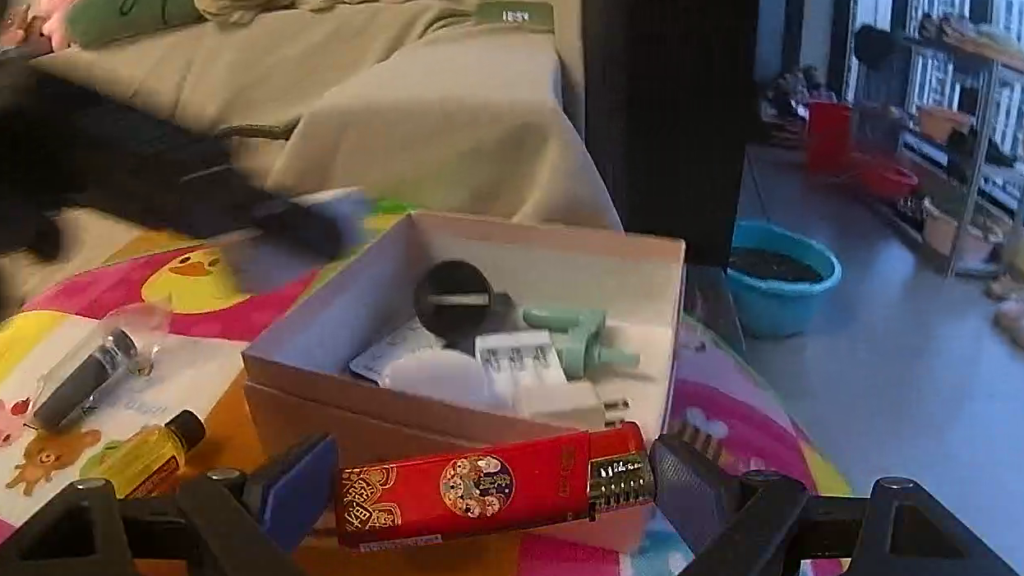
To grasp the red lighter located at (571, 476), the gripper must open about 1.7 centimeters.
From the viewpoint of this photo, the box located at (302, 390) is 26.5 centimeters away.
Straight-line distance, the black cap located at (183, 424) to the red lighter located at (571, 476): 25.0 centimeters.
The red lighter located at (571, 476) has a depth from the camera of 12.0 centimeters.
